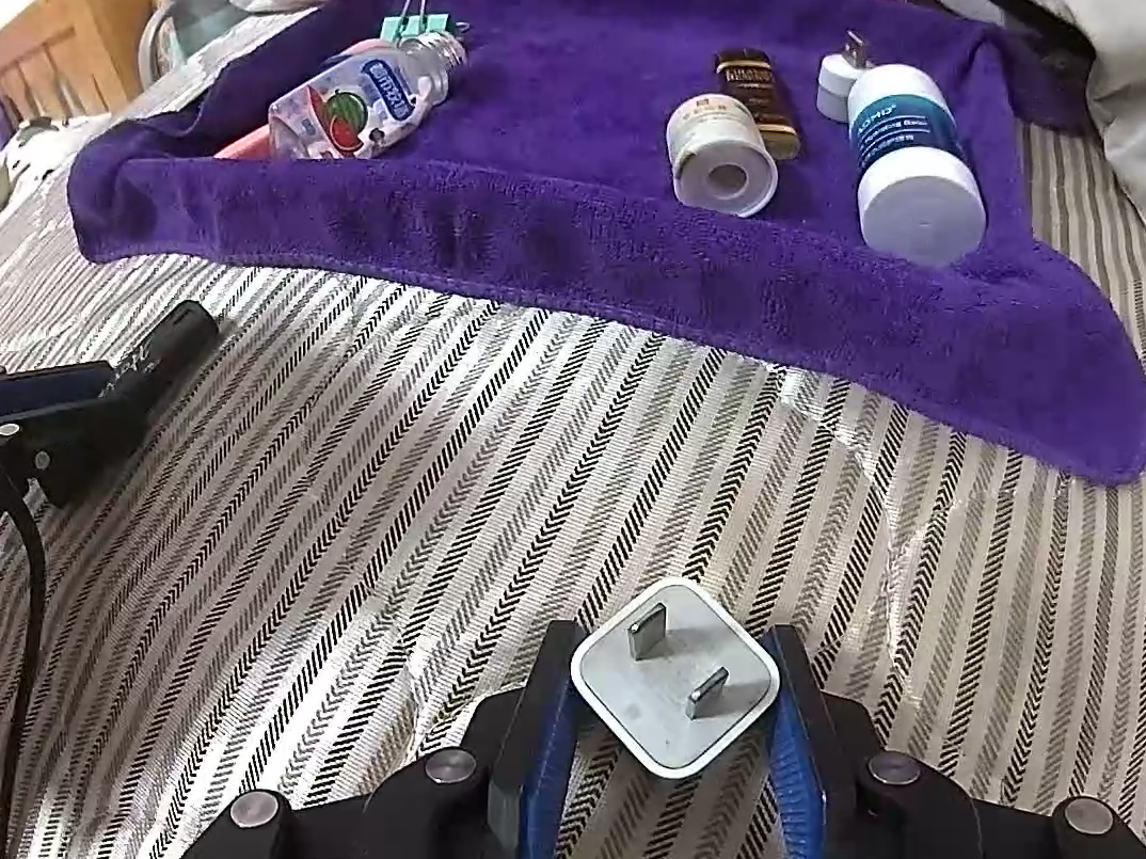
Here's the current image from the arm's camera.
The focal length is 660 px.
### Ignore everything else; how wide is the white charger plug? Reply in plain English.
Around 26 millimetres, I'd say.

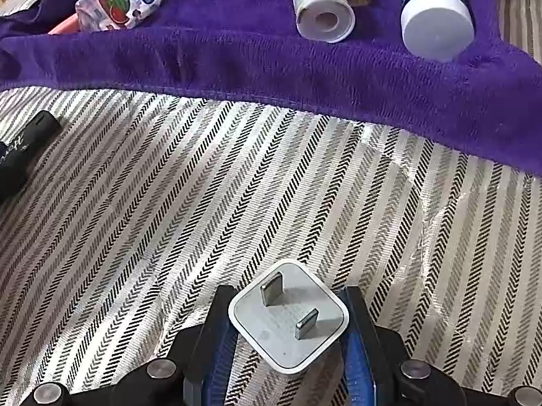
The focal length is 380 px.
### Ignore everything else; how wide is the white plug? Reply in plain English.
Around 26 millimetres, I'd say.

